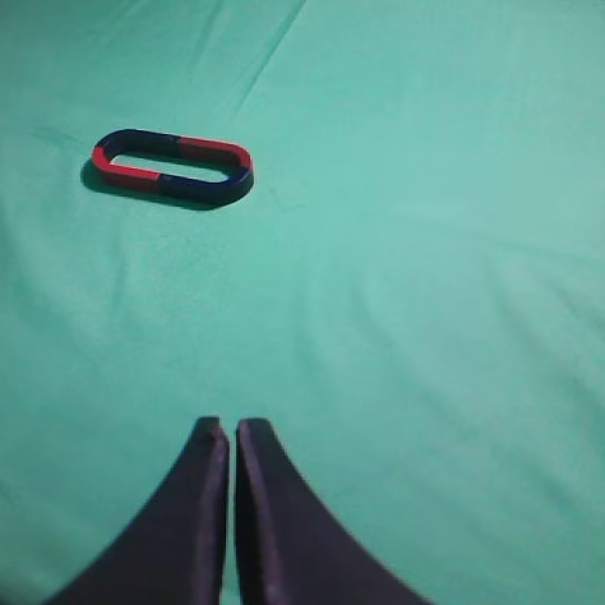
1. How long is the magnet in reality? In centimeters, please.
14.9
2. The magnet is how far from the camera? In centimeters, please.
54.5
